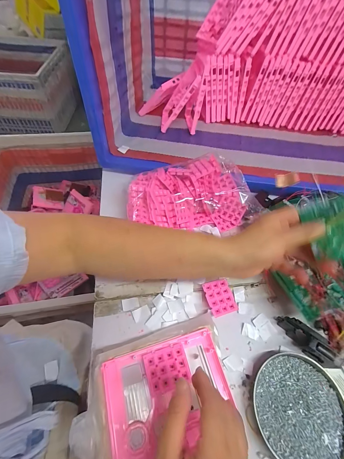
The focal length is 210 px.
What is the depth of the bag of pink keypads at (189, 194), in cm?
46.0
